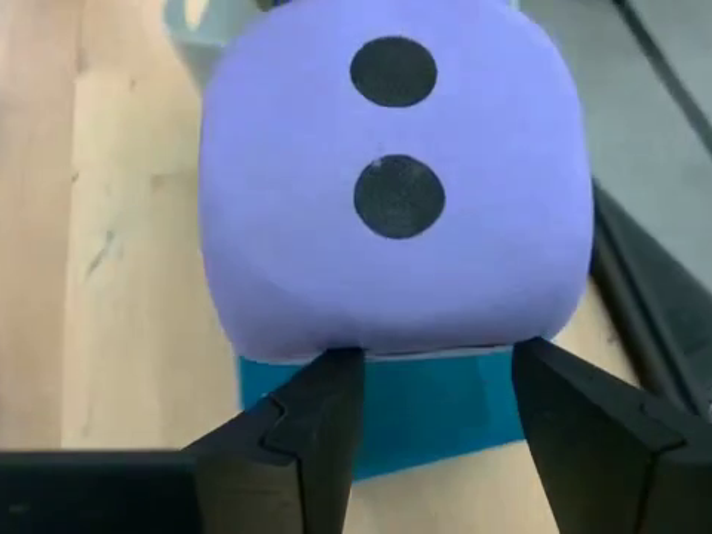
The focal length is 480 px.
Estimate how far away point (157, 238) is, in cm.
31.0
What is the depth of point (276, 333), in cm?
9.9
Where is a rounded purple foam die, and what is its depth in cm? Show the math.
Position in the image: (395, 183)
Endpoints: (200, 186), (587, 166)
Span in pixels = √((587 − 200)² + (186 − 166)²) = 388 px
Real span ≈ 8.0 cm
Distance = focal length × real span / span in pixels = 480 × 8.0 / 388 = 9.9 cm
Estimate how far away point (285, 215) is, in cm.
9.5
